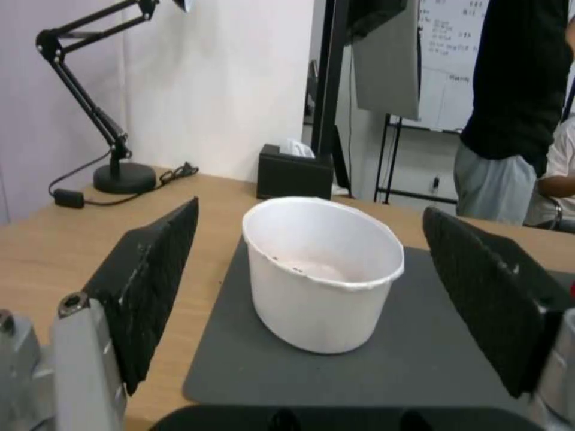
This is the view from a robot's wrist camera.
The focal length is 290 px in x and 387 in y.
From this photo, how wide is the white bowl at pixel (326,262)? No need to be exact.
18 cm

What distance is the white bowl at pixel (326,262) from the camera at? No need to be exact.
51 cm

